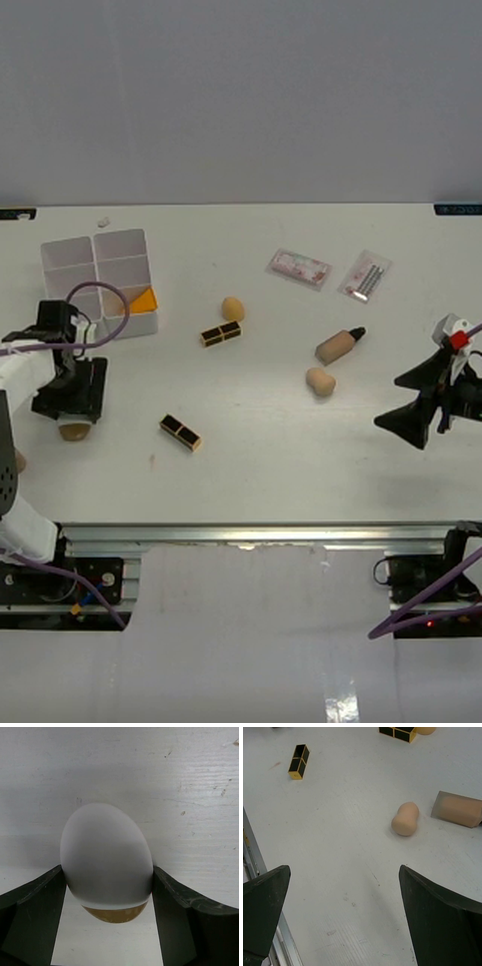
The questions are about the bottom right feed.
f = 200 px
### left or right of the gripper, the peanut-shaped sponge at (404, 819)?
right

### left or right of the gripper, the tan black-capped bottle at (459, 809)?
right

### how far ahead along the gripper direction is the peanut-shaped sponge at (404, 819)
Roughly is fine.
approximately 5 in

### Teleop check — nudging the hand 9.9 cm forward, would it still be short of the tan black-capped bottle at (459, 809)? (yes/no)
yes

